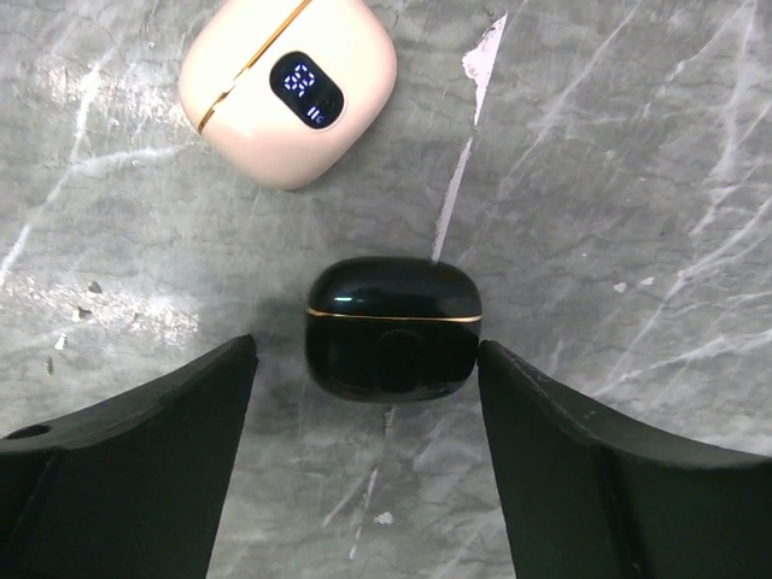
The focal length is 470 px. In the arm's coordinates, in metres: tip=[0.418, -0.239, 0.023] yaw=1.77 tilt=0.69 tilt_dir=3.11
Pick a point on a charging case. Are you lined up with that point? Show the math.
Charging case: pixel (392, 322)
Going straight down, the gripper lands at: (365, 348)
Offset right in the picture ≈ 0.006 m
Offset up in the picture ≈ 0.013 m
Picture right, in the arm's axes = (cos(yaw), sin(yaw)) = (cos(1.77), sin(1.77)) = (-0.198, 0.980)
Picture up, in the arm's axes = (-sin(yaw), cos(yaw)) = (-0.980, -0.198)
Move = offset right * picture right + offset up * picture up = 0.006 * (-0.198, 0.980) + 0.013 * (-0.980, -0.198) = (-0.014, 0.003) m
Target = tip + move = (0.418, -0.239) + (-0.014, 0.003) = (0.404, -0.236) m
Length of the move = sqrt((-0.014)^2 + 0.003^2) = 0.014 m
Lined up (within 0.02 m)? 0.014 < 0.02, so yes
